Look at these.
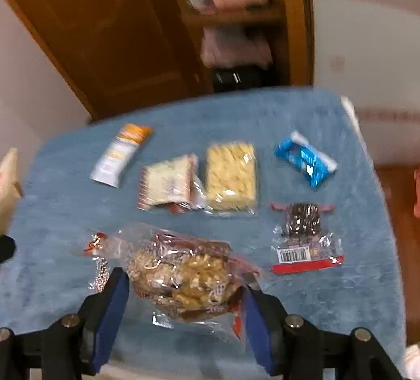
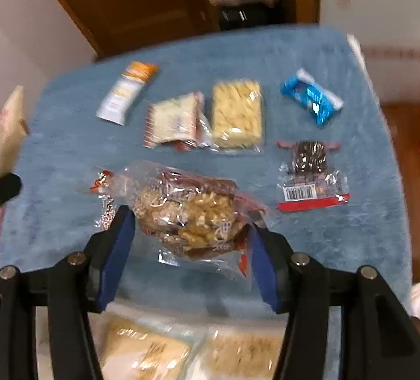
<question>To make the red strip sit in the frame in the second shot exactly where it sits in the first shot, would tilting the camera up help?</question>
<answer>yes</answer>
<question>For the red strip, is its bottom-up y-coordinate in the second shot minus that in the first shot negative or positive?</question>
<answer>positive</answer>
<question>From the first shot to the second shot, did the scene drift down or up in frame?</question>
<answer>up</answer>
